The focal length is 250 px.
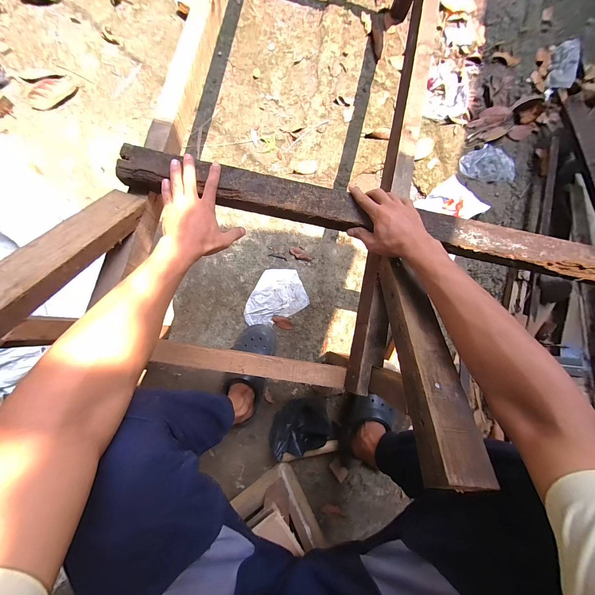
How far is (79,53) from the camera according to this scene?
0.79m

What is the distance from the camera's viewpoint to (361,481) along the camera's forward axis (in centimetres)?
74.8

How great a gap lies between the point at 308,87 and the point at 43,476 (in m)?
1.11

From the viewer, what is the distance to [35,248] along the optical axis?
0.32 metres

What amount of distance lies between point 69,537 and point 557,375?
40.8 cm

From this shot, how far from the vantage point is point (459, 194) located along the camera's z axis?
0.80 meters

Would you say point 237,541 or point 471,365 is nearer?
point 471,365

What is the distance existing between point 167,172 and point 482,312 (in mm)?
504

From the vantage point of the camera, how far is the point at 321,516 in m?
0.72

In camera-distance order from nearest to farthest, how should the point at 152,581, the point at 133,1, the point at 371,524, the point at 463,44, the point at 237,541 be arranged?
the point at 152,581 → the point at 237,541 → the point at 371,524 → the point at 133,1 → the point at 463,44

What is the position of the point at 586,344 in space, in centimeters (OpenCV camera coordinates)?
(89.8, 14.4, 77.7)

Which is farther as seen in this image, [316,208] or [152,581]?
[316,208]

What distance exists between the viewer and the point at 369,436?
60.9 centimetres

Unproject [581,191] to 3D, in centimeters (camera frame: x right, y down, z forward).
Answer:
(92.2, -34.4, 81.3)

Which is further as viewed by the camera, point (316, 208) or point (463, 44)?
point (463, 44)

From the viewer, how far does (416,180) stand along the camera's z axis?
872 mm

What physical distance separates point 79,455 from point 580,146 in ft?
4.32

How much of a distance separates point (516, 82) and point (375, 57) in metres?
0.55

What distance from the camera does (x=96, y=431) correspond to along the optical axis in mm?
196

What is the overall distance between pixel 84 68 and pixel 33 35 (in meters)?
0.18

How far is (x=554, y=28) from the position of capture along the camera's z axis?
3.196 ft

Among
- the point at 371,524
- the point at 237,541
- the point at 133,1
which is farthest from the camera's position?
the point at 133,1

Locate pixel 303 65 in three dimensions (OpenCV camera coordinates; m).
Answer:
(0.022, -0.801, 0.864)
